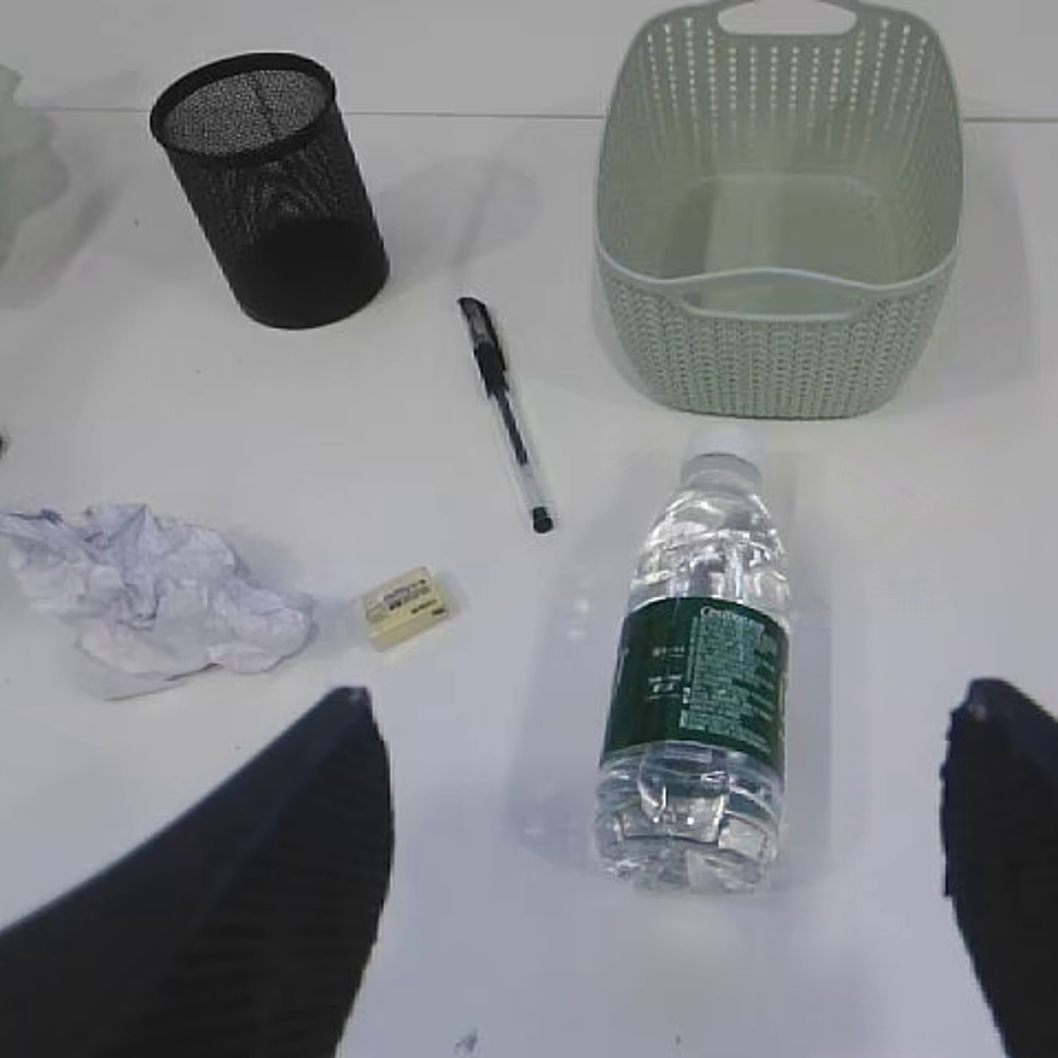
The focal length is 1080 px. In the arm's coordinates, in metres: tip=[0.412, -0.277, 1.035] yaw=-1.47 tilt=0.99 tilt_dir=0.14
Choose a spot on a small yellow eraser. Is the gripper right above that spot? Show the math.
Small yellow eraser: at (408, 605)
Where the gripper would land: (698, 1016)
Offset right in the picture ≈ -0.109 m
Offset up in the picture ≈ 0.150 m
Picture right, in the arm's axes = (cos(yaw), sin(yaw)) = (cos(-1.47), sin(-1.47)) = (0.101, -0.995)
Picture up, in the arm's axes = (-sin(yaw), cos(yaw)) = (0.995, 0.101)
Move = offset right × picture right + offset up × picture up = -0.109 × (0.101, -0.995) + 0.150 × (0.995, 0.101) = (0.138, 0.124) m
Target = tip + move = (0.412, -0.277) + (0.138, 0.124) = (0.550, -0.153) m
Distance to move = √(0.138² + 0.124²) = 0.186 m
Lined up (within 0.02 m)? 0.186 ≥ 0.02, so no
